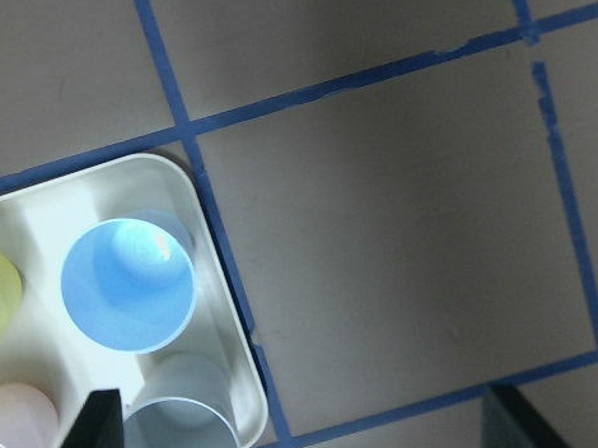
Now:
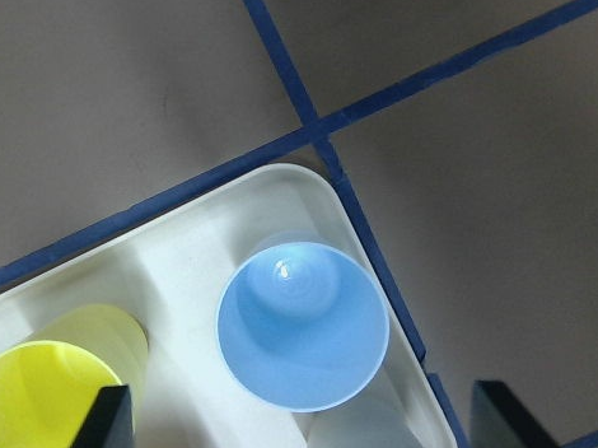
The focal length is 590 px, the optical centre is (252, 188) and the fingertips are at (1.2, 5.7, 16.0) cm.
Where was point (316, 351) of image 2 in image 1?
[150, 310]
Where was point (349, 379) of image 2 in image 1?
[161, 333]
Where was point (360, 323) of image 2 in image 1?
[185, 292]
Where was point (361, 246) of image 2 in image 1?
[209, 231]
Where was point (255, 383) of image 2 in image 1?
[91, 328]
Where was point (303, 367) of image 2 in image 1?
[136, 321]
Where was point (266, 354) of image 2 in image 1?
[110, 307]
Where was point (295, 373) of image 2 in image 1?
[128, 324]
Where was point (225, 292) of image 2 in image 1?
[71, 249]
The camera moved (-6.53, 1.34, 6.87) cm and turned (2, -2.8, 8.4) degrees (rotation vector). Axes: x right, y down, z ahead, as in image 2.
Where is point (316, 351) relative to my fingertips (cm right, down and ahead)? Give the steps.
In image 1: (150, 310)
Lens distortion: small
With the camera's turn undone = (150, 310) rotated by (-2, 2.8, -8.4) degrees = (199, 342)
Shift in x = 199 - 316 = -117 px
Pixels from centre = 199 - 252 = -53 px
Depth = (focal length * move right - pixels from centre * move ahead) / shift = (590 * (-6.53) - (-53) * 6.87) / (-117) = (-3852.7 - (-364.11)) / (-117) = -3488.59 / (-117) = 29.8 cm
Right of the camera = (x - centre x) * depth / focal length = (316 - 252) * 29.8 / 590 = 3.2 cm
Down from the camera = (y - centre y) * depth / focal length = (351 - 188) * 29.8 / 590 = 8.2 cm
Offset = (right, down, depth) - fingertips = (3.2, 8.2, 29.8) - (1.2, 5.7, 16.0) = (2.0, 2.5, 13.8) cm
Would closing now pinch that exact spot? no
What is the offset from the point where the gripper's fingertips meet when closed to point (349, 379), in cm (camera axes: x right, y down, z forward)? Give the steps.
In image 1: (161, 333)
Lens distortion: small
With the camera's turn undone = (161, 333) rotated by (-2, 2.8, -8.4) degrees = (213, 364)
Shift in x = 213 - 349 = -136 px
Pixels from centre = 213 - 252 = -39 px
Depth = (focal length * move right - pixels from centre * move ahead) / shift = (590 * (-6.53) - (-39) * 6.87) / (-136) = (-3852.7 - (-267.93)) / (-136) = -3584.77 / (-136) = 26.4 cm
Right of the camera = (x - centre x) * depth / focal length = (349 - 252) * 26.4 / 590 = 4.3 cm
Down from the camera = (y - centre y) * depth / focal length = (379 - 188) * 26.4 / 590 = 8.5 cm
Offset = (right, down, depth) - fingertips = (4.3, 8.5, 26.4) - (1.2, 5.7, 16.0) = (3.1, 2.8, 10.4) cm
Would closing now pinch that exact spot? no
